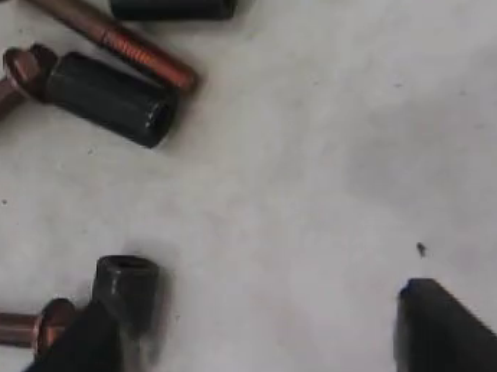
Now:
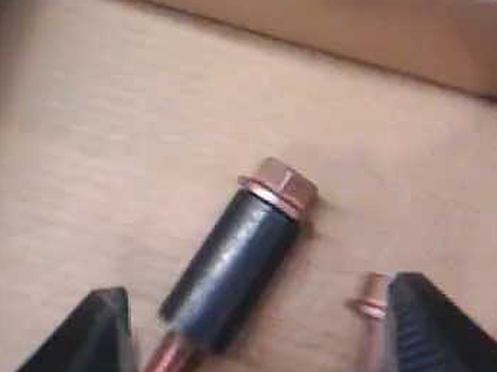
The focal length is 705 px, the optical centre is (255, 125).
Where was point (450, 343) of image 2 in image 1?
on the gripper
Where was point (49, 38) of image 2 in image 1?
out of view
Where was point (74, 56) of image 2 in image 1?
out of view
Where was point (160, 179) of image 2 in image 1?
out of view
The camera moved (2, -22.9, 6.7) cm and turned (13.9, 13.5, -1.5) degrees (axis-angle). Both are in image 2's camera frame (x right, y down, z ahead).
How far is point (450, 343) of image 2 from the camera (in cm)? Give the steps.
In image 1: it moves with the camera, so can't triangulate
Depth by eye: about 9.4 cm
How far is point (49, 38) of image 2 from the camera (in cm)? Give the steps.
In image 1: out of view, so can't triangulate
Depth by eye: about 17.2 cm
